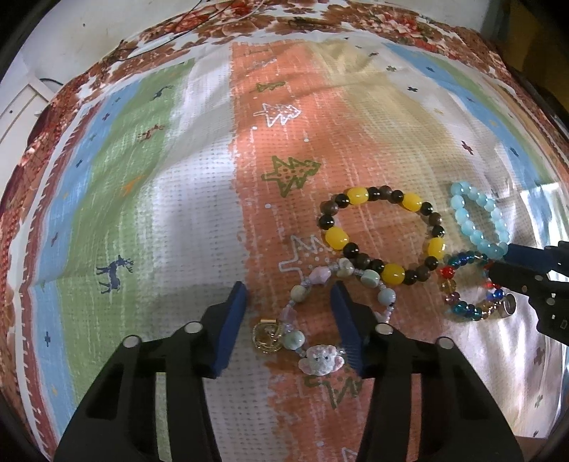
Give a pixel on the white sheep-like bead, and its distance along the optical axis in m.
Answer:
[321, 361], 0.099 m

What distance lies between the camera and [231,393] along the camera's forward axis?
0.303ft

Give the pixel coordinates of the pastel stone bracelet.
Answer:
[345,268]

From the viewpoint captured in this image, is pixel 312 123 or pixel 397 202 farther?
pixel 312 123

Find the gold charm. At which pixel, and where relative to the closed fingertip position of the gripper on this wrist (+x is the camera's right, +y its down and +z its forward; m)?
[267,337], offset (-0.011, 0.020, -0.023)

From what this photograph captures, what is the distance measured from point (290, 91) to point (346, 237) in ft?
0.571

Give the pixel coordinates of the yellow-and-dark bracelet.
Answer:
(382, 239)

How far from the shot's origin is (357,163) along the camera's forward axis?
153mm

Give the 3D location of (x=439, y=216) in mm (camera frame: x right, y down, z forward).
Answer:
(106, -13, 127)

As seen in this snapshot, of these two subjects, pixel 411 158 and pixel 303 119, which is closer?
pixel 411 158

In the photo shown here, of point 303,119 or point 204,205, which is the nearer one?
point 204,205

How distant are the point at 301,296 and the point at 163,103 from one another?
27.8cm

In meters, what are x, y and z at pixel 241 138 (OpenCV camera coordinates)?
(-0.039, -0.080, 0.167)

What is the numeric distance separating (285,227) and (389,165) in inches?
3.76

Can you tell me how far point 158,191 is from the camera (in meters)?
0.146

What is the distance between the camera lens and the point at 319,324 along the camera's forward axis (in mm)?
111

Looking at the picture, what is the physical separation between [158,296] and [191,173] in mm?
94

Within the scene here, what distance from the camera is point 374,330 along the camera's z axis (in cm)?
7.4

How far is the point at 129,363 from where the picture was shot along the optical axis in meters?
0.050

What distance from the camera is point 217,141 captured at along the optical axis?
6.54 inches

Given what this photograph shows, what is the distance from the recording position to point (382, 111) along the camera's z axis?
18.3cm
